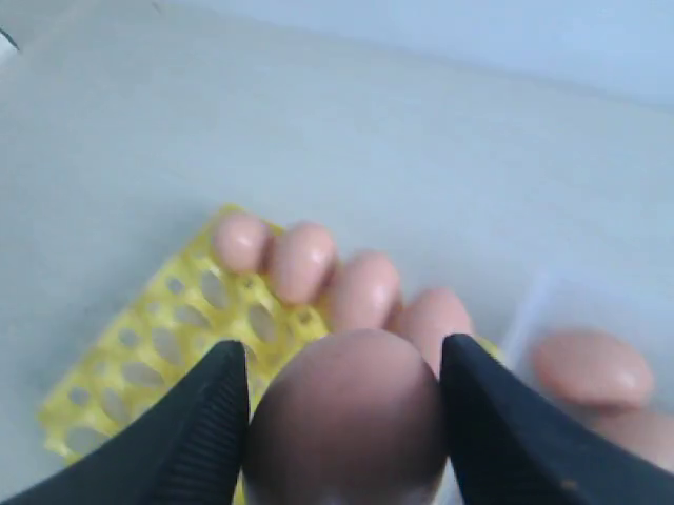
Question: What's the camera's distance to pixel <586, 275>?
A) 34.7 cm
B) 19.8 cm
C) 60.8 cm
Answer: A

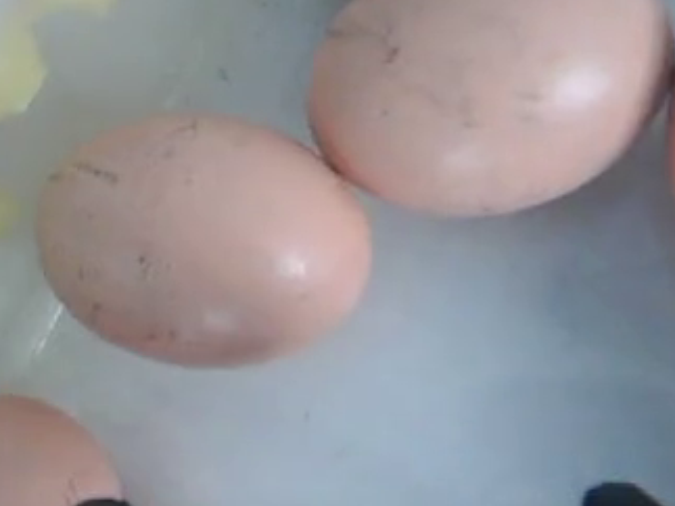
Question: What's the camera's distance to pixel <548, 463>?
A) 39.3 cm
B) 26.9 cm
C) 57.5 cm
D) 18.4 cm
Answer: D

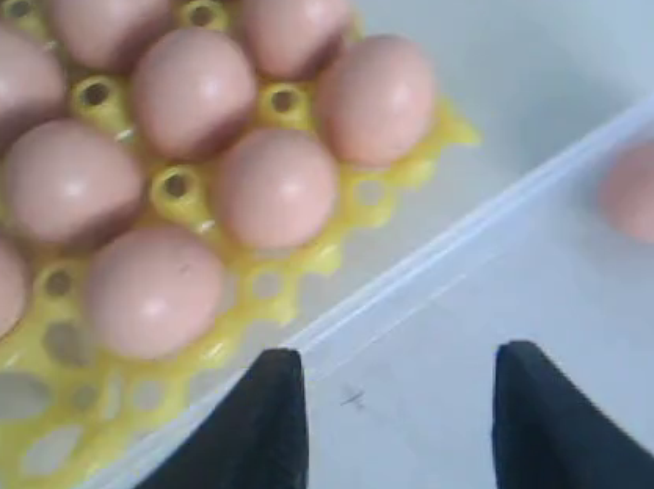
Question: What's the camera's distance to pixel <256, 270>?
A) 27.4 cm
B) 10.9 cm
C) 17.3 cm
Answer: A

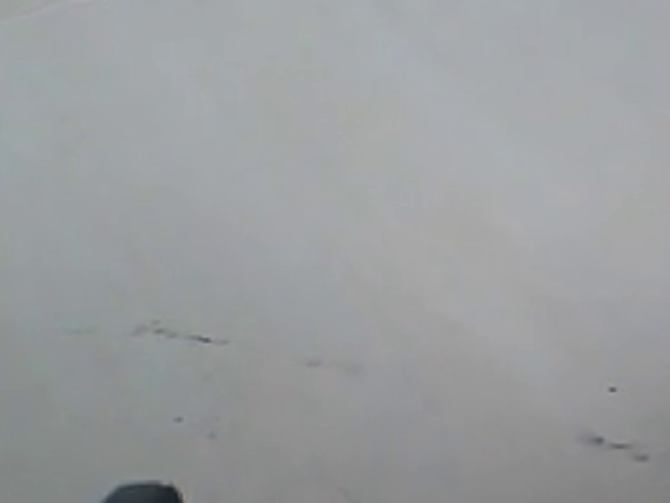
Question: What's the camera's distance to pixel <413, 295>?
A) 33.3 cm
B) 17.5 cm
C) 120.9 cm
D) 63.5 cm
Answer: A

